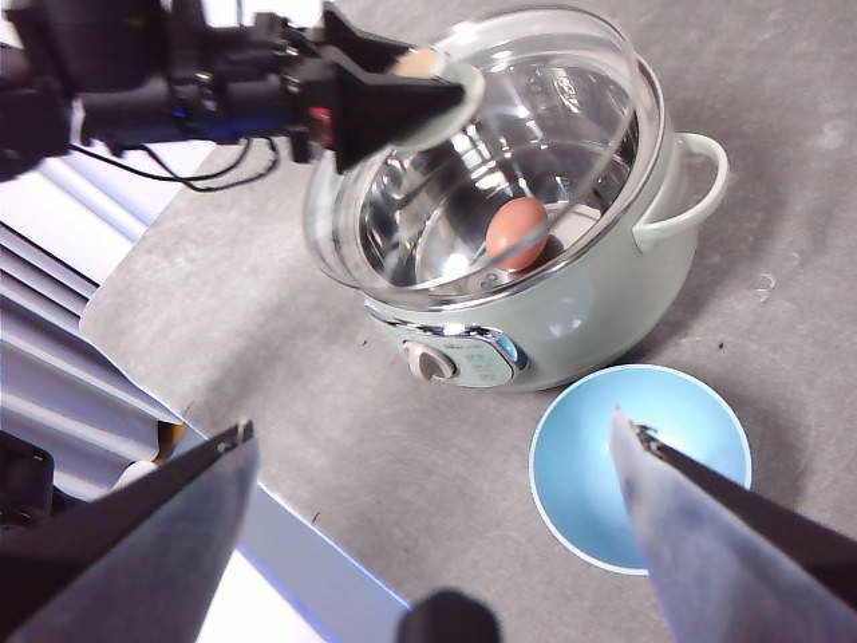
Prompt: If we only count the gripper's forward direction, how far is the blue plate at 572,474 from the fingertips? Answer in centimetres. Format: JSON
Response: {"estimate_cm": 20.0}

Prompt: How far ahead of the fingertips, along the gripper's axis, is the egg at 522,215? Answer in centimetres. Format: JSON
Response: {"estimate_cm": 30.4}

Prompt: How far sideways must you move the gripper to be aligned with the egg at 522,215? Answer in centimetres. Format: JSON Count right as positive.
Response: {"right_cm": 5.9}

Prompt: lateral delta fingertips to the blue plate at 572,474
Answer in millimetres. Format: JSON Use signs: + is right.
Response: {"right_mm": 84}

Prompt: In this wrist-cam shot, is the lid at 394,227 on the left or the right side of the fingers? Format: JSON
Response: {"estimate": "left"}

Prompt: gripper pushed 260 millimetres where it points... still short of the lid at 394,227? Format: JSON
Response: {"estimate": true}

